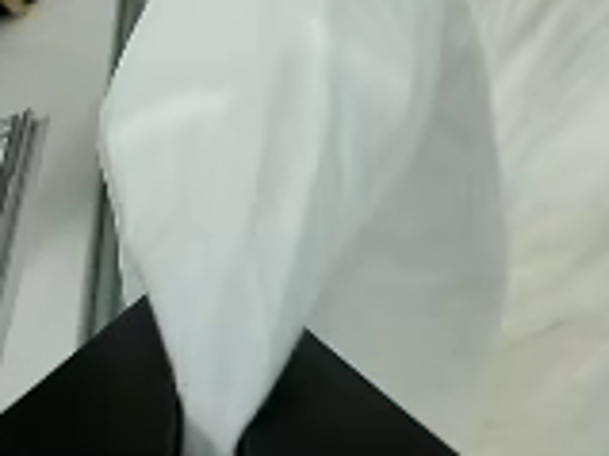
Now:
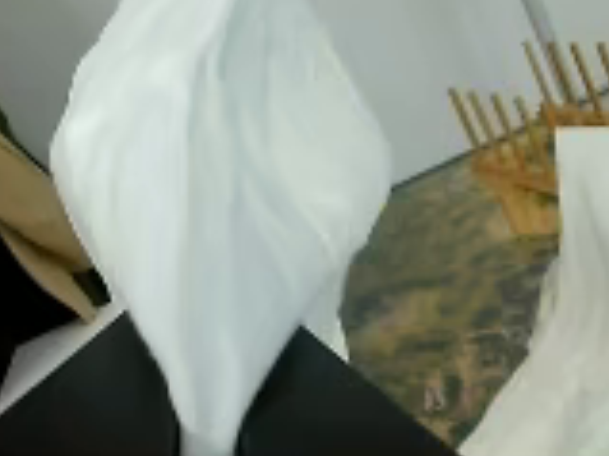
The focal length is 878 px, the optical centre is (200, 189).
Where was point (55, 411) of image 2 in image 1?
on the gripper
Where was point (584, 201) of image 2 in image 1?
out of view
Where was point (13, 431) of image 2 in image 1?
on the gripper
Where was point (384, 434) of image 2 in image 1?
on the gripper
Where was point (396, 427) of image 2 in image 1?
on the gripper
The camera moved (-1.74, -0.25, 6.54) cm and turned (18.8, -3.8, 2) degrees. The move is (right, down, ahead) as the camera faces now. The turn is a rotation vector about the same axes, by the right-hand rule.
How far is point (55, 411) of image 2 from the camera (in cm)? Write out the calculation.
Match in image 1: it moves with the camera, so can't triangulate
Depth by eye ≈ 15.3 cm
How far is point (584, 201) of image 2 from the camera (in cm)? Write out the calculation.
Match in image 1: out of view, so can't triangulate
Depth by eye ≈ 58.4 cm
